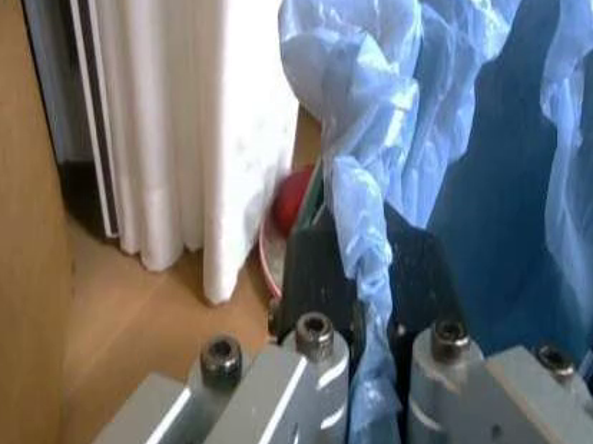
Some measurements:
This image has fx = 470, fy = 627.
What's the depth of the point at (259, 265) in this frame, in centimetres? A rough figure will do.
59
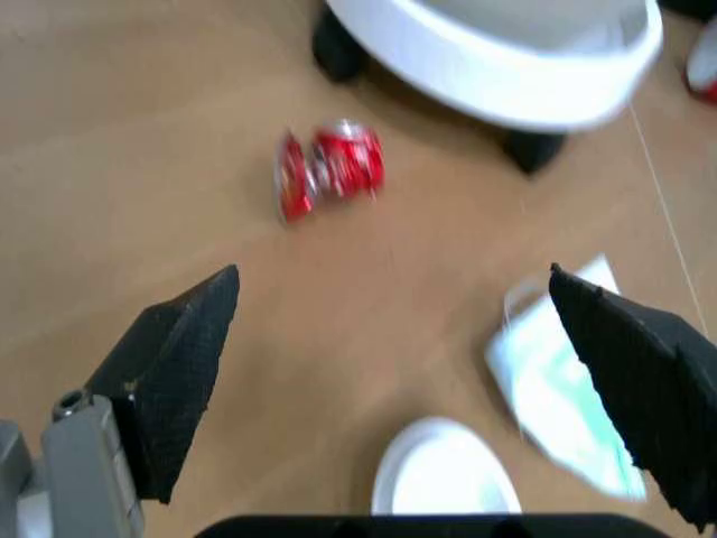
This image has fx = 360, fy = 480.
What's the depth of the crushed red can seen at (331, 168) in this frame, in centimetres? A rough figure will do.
29
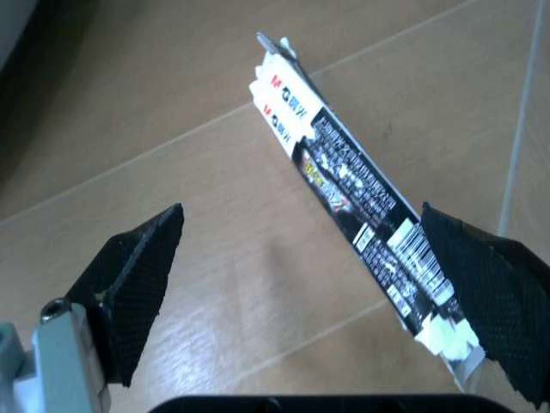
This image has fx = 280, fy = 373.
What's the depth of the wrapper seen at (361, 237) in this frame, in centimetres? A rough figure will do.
17
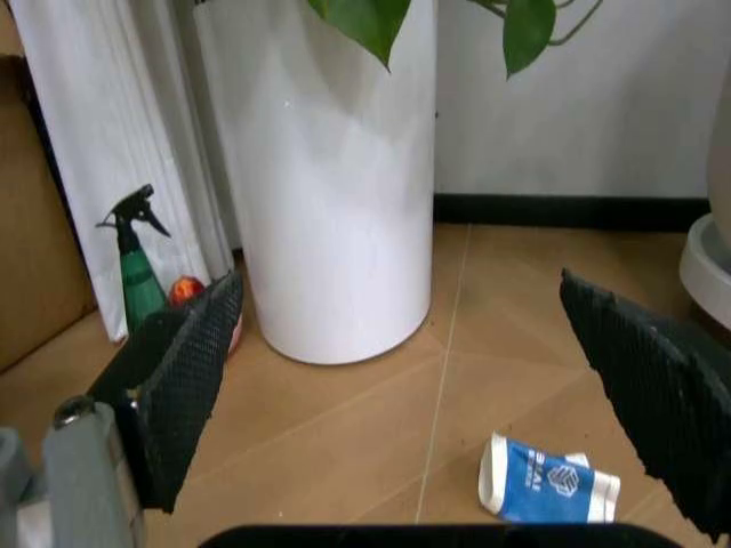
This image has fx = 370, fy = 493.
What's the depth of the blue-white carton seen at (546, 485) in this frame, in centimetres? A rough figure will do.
37
